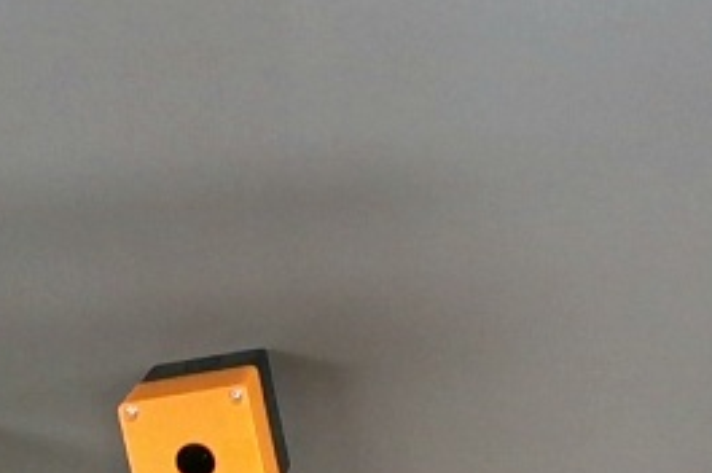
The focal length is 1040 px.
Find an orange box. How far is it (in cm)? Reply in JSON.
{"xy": [205, 444], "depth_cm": 56.2}
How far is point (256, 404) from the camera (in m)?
0.573
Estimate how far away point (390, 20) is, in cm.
59.6
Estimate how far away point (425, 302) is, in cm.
61.4
